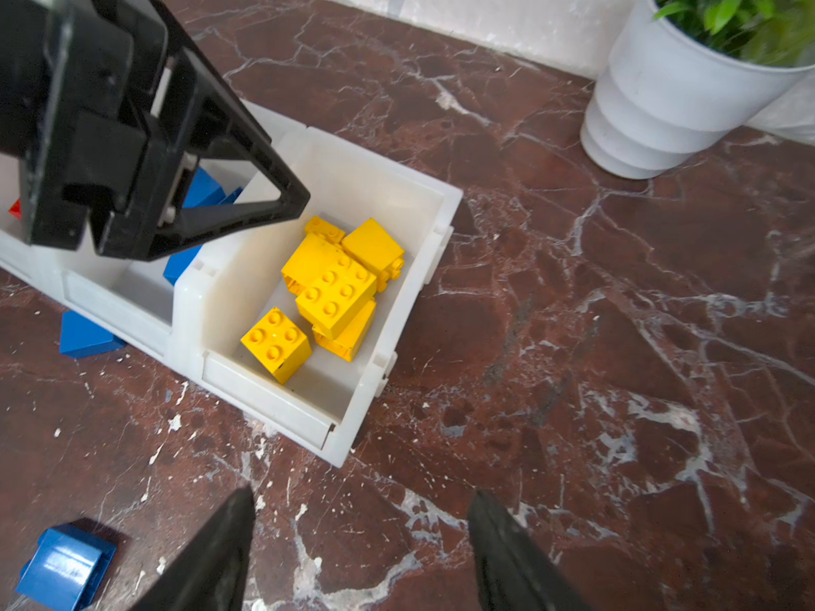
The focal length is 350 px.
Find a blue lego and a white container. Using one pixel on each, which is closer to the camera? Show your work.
Blue lego: at (61, 576), depth ≈ 20.3 cm
White container: at (673, 94), depth ≈ 25.7 cm
Compare the depths: 20.3 < 25.7
Closer: blue lego
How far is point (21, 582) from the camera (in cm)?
20.2
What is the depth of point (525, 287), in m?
0.295
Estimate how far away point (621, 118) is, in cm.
29.6
